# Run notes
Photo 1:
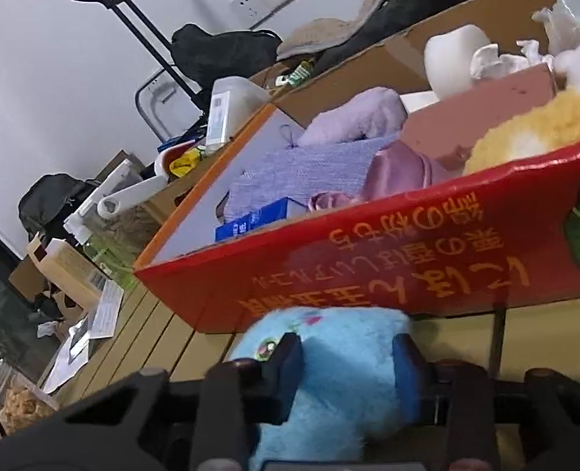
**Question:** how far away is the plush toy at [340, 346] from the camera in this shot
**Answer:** 13.7 centimetres

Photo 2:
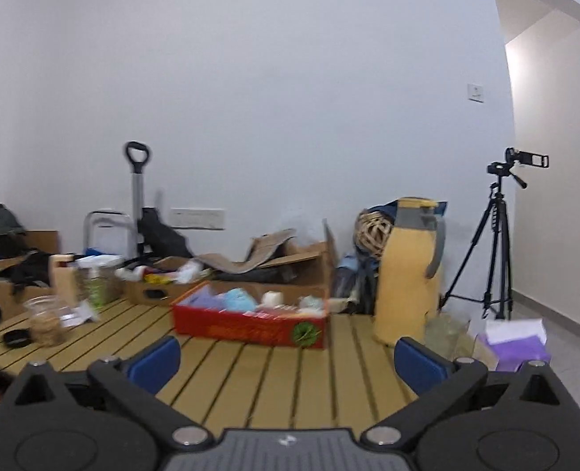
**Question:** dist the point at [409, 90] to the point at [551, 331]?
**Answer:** 208.9 centimetres

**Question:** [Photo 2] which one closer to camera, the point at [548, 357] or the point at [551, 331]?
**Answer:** the point at [548, 357]

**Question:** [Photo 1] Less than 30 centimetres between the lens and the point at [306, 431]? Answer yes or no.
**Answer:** yes

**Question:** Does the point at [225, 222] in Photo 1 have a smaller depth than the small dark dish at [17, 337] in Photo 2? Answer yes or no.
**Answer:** yes

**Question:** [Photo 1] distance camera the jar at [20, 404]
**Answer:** 37.6 centimetres

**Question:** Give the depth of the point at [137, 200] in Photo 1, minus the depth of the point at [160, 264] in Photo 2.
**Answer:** -54.5 centimetres

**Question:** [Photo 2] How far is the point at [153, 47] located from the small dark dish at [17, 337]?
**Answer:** 148.0 centimetres

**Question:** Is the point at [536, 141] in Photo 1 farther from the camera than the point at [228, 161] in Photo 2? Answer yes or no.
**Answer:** no

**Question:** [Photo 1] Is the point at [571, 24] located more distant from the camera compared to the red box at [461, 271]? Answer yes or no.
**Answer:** yes

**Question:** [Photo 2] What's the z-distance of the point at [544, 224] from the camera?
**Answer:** 210.4 centimetres

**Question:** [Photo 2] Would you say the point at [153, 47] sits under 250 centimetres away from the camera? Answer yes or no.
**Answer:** yes

